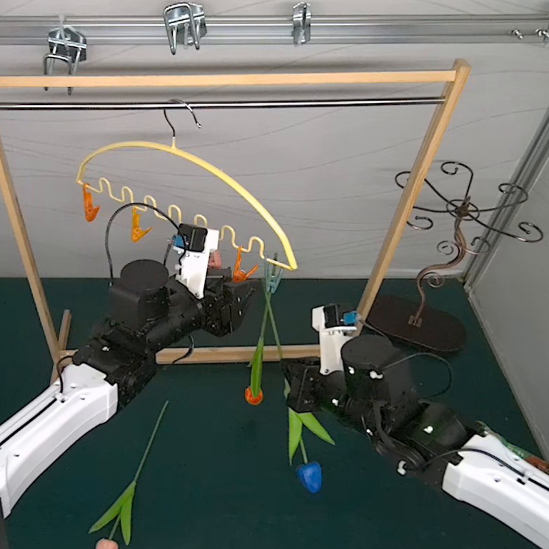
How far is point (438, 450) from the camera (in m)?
0.54
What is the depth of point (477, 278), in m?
1.25
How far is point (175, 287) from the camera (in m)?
0.73
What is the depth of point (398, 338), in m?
1.11
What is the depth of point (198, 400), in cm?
103.4
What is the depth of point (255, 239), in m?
0.74
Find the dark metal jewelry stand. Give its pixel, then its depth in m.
(416, 320), 1.138 m
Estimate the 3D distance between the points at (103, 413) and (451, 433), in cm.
37.5
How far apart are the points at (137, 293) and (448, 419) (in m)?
0.37
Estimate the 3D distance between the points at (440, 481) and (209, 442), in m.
0.49
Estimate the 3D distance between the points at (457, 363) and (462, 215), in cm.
33.8
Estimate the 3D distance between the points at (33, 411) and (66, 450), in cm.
6.1
